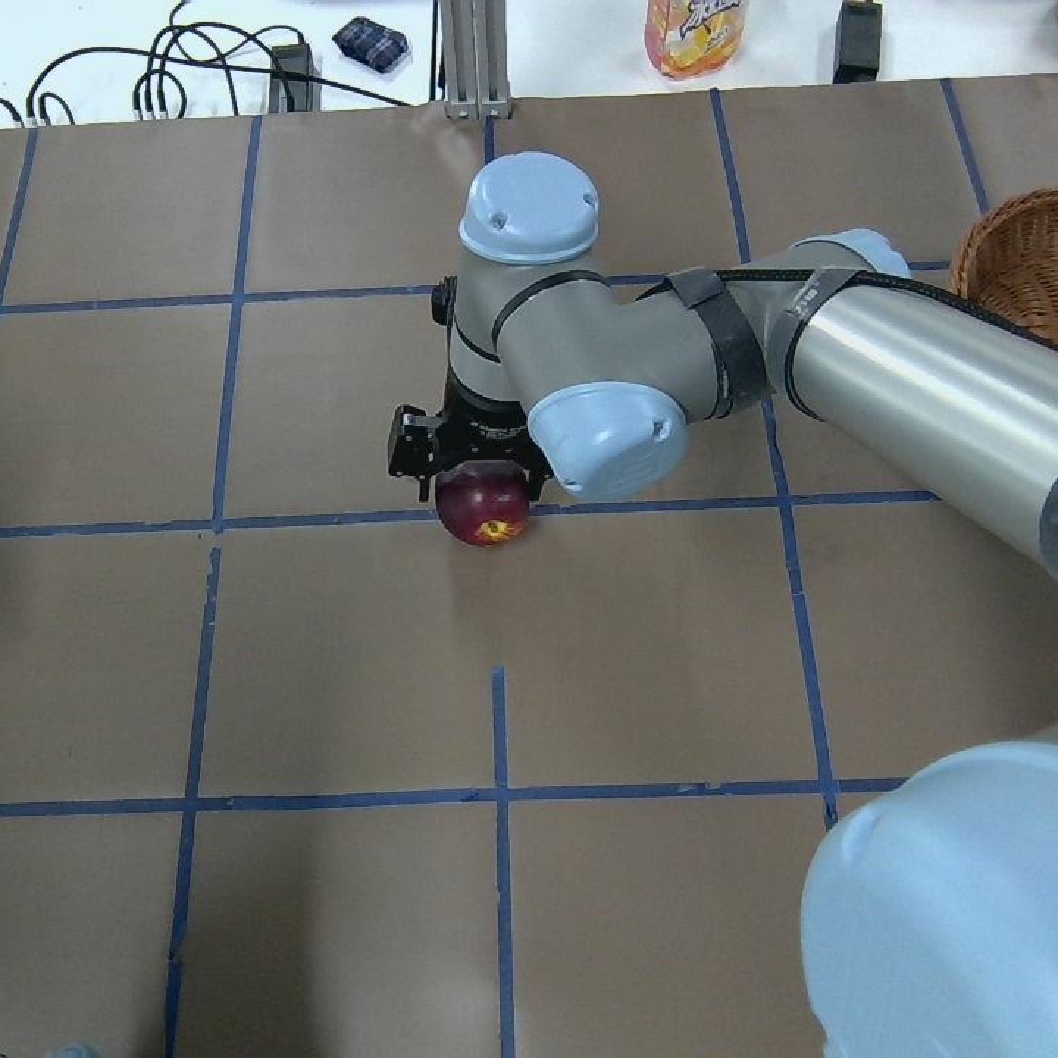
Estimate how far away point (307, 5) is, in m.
1.272
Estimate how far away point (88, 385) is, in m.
0.959
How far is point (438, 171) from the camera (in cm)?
104.6
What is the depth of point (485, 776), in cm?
79.2
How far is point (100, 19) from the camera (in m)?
1.282
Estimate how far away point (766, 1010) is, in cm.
71.5
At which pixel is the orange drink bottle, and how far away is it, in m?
(682, 38), 1.149 m
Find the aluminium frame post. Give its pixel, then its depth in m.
(473, 33), 0.977 m
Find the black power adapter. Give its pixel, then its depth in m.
(858, 28), 1.166 m
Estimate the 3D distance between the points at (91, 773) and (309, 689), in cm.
18.0
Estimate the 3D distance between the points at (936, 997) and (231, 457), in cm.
78.9
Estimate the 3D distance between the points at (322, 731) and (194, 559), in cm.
19.2
